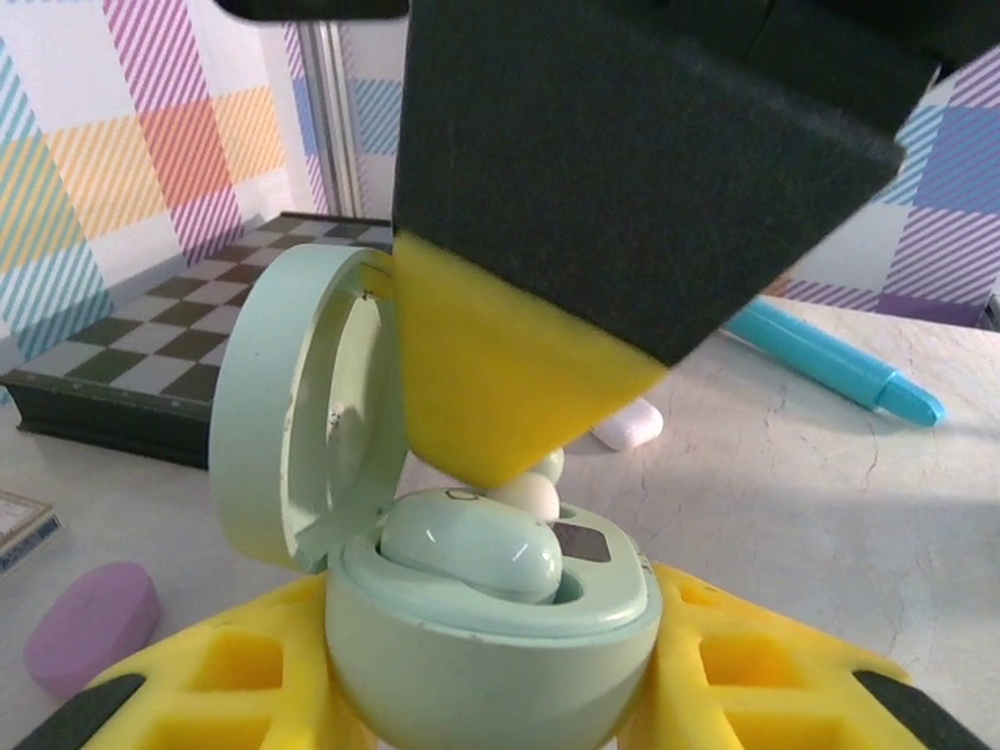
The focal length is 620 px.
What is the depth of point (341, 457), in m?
0.092
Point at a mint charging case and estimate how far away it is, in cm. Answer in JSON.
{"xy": [471, 641], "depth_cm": 5.5}
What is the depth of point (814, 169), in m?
0.063
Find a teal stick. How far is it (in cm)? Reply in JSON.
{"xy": [828, 360], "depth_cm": 44.4}
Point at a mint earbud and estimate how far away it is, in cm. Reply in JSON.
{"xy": [471, 547], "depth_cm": 6.3}
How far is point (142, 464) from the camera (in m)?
0.396
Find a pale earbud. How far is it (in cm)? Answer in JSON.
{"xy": [530, 497], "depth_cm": 8.7}
